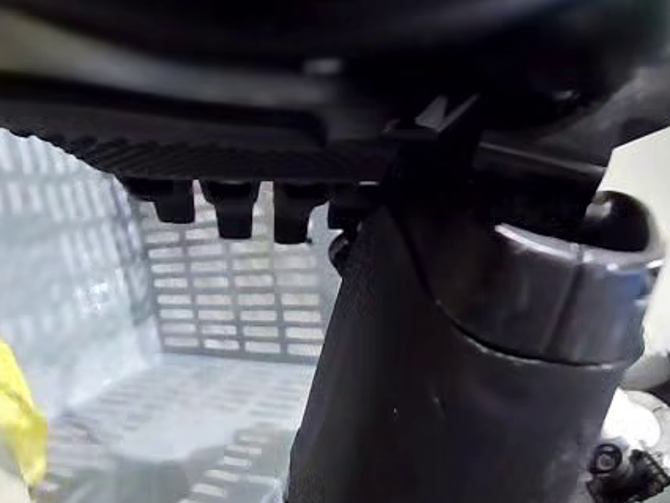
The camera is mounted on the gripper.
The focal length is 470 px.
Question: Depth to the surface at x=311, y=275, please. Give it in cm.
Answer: 38.3

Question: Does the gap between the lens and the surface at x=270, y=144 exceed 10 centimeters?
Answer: Nope

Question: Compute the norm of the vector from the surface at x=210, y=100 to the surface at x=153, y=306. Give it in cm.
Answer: 40.4

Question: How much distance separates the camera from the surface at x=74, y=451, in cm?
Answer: 27.7

